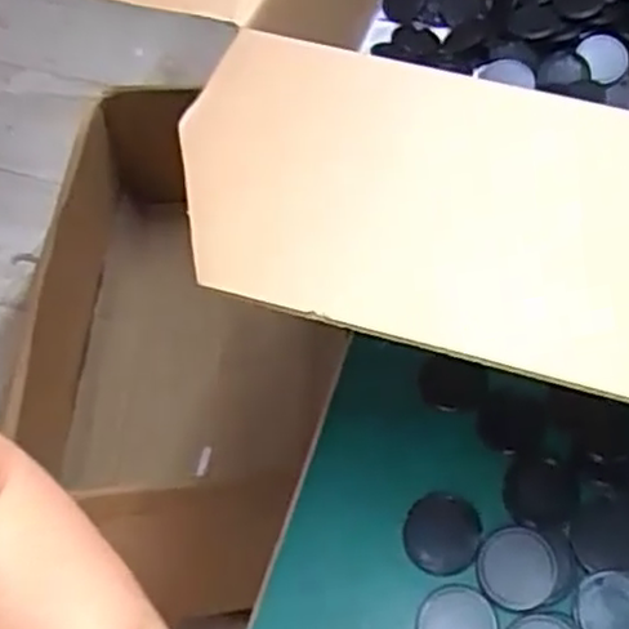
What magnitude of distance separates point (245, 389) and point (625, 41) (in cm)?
70.8

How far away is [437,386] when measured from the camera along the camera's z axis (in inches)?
24.40

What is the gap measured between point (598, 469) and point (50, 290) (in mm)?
922

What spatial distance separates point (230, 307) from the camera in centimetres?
122.5

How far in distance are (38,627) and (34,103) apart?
1687 mm

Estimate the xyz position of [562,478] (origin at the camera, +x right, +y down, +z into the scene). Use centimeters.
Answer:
(17.3, 11.5, 58.9)

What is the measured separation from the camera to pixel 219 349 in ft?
4.090

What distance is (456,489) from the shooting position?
592 millimetres

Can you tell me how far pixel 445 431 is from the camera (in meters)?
0.614

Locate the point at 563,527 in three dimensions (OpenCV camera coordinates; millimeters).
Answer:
(167, 143, 570)

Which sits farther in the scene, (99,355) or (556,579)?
(99,355)

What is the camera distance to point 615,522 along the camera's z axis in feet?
1.878

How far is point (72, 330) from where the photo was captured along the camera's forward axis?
4.269 feet

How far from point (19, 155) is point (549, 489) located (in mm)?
1508

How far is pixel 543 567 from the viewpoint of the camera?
551 mm

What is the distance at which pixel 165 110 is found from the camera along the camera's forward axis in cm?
133.9

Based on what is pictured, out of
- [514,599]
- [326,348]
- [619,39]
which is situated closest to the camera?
[514,599]

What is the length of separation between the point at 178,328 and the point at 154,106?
35.4 centimetres

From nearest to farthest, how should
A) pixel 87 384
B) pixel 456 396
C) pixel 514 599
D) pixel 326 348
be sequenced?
pixel 514 599 < pixel 456 396 < pixel 326 348 < pixel 87 384

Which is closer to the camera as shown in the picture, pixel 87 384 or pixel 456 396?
pixel 456 396

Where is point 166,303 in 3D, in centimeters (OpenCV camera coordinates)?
(-20.9, -1.7, 125.8)

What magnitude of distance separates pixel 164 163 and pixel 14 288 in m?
0.393

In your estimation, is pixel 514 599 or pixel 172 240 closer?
pixel 514 599
